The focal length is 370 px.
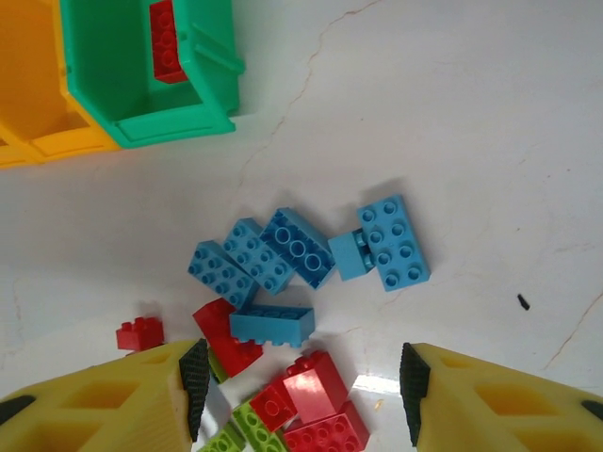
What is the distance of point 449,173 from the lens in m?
0.26

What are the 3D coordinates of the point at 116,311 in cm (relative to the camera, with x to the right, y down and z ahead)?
(-20.1, 9.3, 40.4)

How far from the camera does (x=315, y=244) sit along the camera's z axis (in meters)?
0.29

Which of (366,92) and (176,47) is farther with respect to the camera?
(176,47)

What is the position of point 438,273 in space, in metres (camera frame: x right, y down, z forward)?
(0.100, 0.034, 0.267)

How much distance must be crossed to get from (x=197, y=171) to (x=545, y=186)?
10.90 inches

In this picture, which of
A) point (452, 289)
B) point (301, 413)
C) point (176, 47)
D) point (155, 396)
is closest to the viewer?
point (155, 396)

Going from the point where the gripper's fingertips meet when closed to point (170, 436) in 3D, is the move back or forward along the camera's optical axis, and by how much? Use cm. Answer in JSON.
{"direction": "back", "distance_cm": 2.4}

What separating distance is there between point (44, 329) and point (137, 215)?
8.67 inches

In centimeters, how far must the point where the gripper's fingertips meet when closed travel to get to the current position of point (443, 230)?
19.9

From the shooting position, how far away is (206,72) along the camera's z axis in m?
0.26

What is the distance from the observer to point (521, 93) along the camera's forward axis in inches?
9.33

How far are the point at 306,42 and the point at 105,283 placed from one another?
1.065 ft

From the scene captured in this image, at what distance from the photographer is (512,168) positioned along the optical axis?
243 millimetres

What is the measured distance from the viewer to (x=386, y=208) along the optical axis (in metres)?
0.26

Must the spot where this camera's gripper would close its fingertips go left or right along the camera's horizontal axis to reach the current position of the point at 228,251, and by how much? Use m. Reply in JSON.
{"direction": "left", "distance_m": 0.061}

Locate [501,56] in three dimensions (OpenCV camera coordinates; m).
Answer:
(0.132, -0.111, 0.240)

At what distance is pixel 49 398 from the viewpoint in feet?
0.20

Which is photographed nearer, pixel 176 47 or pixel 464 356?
pixel 464 356

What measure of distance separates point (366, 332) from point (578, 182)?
17.7 cm

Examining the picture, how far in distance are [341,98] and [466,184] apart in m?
0.11

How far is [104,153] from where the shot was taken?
0.39m

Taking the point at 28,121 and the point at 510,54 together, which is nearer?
the point at 510,54

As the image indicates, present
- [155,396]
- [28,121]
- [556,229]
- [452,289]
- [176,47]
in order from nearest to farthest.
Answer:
[155,396] → [556,229] → [452,289] → [176,47] → [28,121]

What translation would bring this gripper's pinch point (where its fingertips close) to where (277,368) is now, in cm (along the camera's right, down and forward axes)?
(-2.1, 9.3, 23.4)

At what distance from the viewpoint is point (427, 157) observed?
0.26 meters

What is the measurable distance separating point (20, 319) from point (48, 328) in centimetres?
5.7
